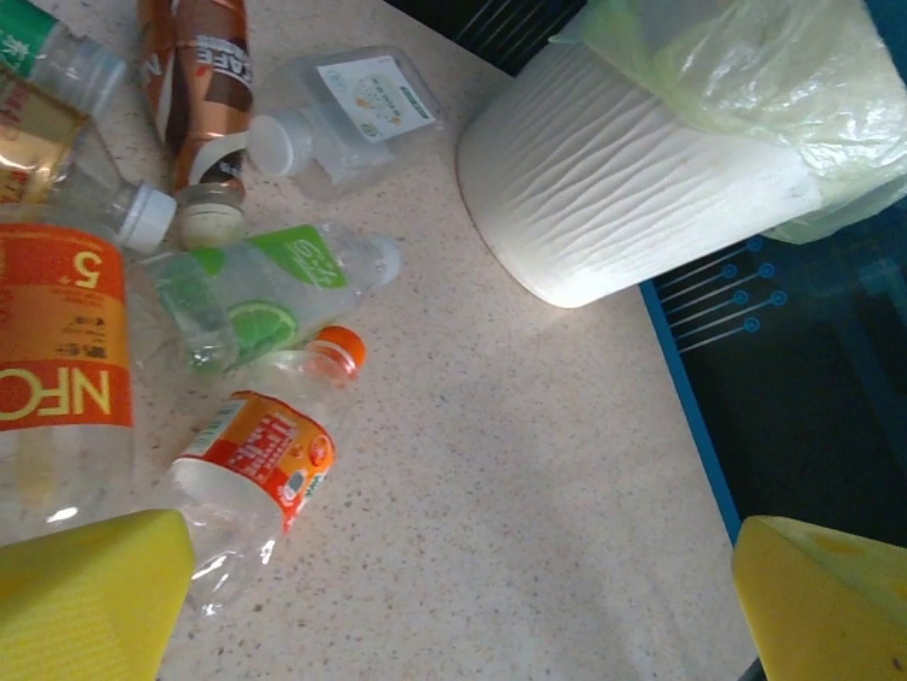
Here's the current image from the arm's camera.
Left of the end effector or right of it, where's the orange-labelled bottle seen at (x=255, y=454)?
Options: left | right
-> left
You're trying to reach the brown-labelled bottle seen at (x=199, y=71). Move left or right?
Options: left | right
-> left
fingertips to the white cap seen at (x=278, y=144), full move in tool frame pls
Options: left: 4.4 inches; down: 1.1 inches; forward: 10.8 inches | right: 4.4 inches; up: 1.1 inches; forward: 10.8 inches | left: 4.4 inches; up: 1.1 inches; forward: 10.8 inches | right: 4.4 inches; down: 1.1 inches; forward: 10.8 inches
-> left: 4.4 inches; up: 1.1 inches; forward: 10.8 inches
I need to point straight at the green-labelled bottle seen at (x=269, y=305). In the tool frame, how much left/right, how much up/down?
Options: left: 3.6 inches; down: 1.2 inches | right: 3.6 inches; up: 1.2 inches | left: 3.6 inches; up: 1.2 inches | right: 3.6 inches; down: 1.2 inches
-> left: 3.6 inches; down: 1.2 inches
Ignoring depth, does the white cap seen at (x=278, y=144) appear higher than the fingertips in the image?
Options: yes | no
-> yes
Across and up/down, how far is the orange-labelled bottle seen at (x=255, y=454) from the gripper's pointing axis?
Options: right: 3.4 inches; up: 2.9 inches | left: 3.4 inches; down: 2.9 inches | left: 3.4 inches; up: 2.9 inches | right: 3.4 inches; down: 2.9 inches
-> left: 3.4 inches; down: 2.9 inches
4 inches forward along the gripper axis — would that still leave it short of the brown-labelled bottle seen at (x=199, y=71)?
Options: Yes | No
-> Yes
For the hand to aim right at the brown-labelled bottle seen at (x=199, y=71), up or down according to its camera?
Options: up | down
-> up
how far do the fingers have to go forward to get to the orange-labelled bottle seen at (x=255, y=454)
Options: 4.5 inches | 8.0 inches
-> 4.5 inches
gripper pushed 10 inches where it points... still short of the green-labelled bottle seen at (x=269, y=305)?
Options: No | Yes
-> No
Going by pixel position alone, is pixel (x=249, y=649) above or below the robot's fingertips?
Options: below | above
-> below
